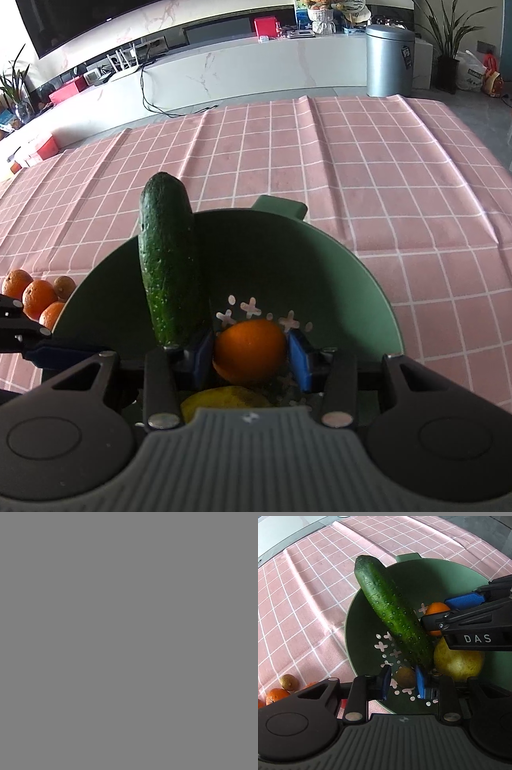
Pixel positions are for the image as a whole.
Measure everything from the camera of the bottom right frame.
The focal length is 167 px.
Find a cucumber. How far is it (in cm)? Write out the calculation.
Pixel: (391, 613)
Opposite edges: (381, 621), (409, 603)
Apparent size = √((409 - 381)² + (621 - 603)²) = 33 px
Actual size ≈ 3.4 cm
Depth = focal length × actual size / apparent size = 167 × 3.4 / 33 = 17.2 cm
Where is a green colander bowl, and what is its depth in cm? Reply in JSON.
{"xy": [461, 573], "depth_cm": 21.0}
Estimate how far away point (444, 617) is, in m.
0.151
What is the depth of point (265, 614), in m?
0.247
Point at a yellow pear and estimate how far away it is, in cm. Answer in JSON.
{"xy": [458, 659], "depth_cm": 16.3}
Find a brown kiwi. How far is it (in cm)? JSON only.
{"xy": [288, 681], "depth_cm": 17.9}
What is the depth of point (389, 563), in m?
0.310
